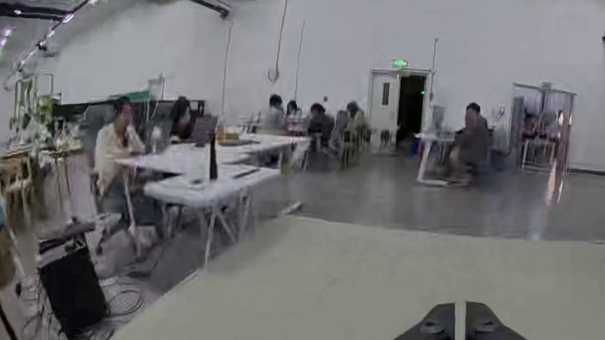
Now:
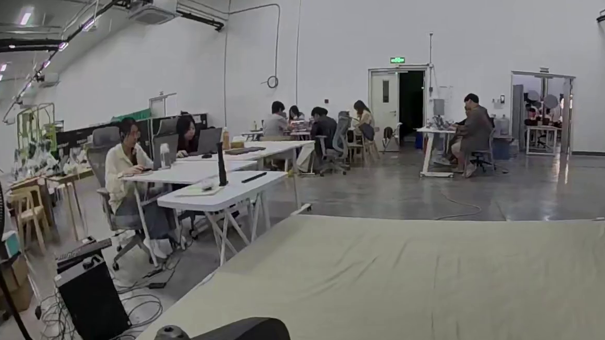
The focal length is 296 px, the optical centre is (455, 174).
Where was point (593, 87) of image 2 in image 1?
[594, 105]
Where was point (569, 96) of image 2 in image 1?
[569, 112]
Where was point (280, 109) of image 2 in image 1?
[278, 103]
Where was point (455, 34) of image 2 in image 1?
[460, 42]
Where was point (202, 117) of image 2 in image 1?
[200, 103]
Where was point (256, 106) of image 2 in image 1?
[254, 97]
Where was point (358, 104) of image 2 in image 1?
[352, 105]
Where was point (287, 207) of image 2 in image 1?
[277, 204]
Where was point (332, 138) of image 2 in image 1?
[329, 136]
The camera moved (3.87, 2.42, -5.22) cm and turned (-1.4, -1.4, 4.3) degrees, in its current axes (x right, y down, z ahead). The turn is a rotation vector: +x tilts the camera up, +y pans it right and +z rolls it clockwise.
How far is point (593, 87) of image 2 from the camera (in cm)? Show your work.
Same point in image 1: (594, 105)
Lens distortion: too large to triangulate
Depth ≈ 705.0 cm
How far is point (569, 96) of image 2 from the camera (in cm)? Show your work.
Same point in image 1: (569, 112)
Lens distortion: too large to triangulate
Depth ≈ 715.4 cm
